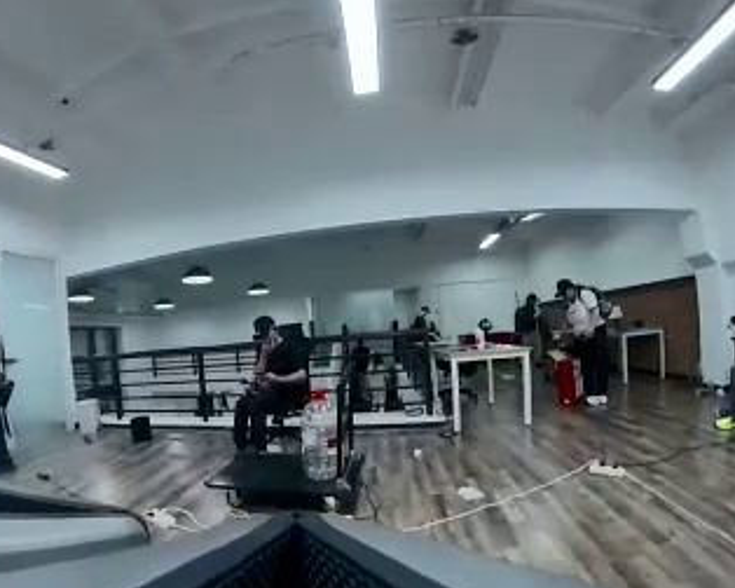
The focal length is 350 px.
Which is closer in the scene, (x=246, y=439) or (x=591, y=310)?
(x=246, y=439)

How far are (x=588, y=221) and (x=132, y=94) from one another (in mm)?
7070

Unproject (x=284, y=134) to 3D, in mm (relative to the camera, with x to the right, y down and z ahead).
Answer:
(-928, -1899, 4014)

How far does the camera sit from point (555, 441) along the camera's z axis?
2.884 metres

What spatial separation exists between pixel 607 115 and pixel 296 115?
392.5cm

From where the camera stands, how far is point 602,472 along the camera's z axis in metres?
2.124

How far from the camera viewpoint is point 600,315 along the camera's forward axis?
4.280 metres

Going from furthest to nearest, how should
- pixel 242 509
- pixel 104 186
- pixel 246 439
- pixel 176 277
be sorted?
pixel 176 277 > pixel 104 186 > pixel 246 439 > pixel 242 509

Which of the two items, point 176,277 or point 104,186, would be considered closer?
point 104,186

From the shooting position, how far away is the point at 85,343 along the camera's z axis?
4310mm

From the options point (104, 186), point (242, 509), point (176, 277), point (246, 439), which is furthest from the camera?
point (176, 277)

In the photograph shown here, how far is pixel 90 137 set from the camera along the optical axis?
3.585 meters

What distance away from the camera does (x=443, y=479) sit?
229.7cm

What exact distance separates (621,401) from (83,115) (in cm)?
745.9

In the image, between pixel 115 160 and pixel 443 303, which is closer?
pixel 115 160

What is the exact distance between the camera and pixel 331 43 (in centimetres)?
313.7

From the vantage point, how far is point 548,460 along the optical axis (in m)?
2.485

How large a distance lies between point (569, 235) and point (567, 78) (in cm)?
300.0

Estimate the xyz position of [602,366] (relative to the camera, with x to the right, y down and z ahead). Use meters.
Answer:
(3.031, 0.843, 4.210)

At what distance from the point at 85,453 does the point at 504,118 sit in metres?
5.981

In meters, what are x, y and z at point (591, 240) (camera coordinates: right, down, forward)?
(3.965, -1.009, 6.021)

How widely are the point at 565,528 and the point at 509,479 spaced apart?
696mm

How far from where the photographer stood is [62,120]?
10.419 ft
